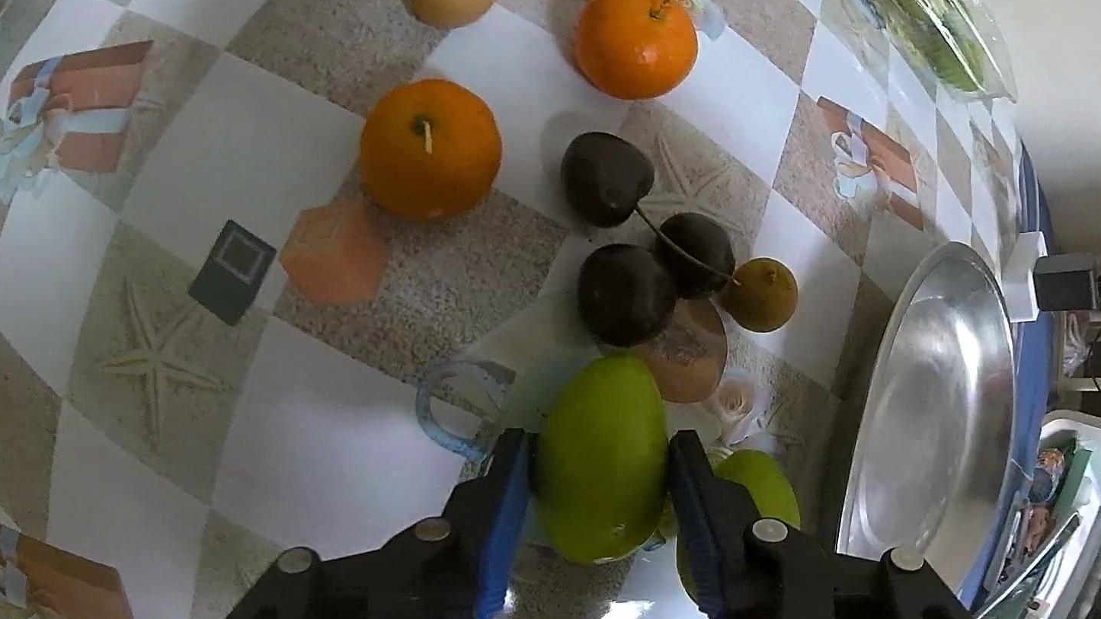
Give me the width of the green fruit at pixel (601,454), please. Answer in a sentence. A grasp on the green fruit at pixel (601,454) requires a jaw opening of about 0.033 m.
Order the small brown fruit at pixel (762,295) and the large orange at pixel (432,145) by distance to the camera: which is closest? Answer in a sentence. Out of the small brown fruit at pixel (762,295) and the large orange at pixel (432,145), closest to the camera is the large orange.
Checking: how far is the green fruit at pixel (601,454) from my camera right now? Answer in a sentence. The green fruit at pixel (601,454) has a depth from the camera of 0.106 m.
